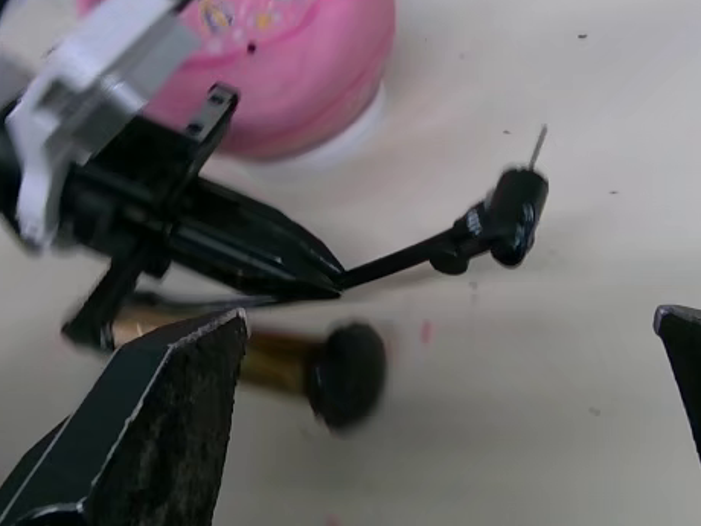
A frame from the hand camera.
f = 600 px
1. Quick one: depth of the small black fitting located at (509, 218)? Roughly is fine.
About 187 mm.
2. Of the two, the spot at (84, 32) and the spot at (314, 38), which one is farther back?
The spot at (314, 38).
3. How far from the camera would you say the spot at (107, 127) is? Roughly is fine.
About 184 mm.
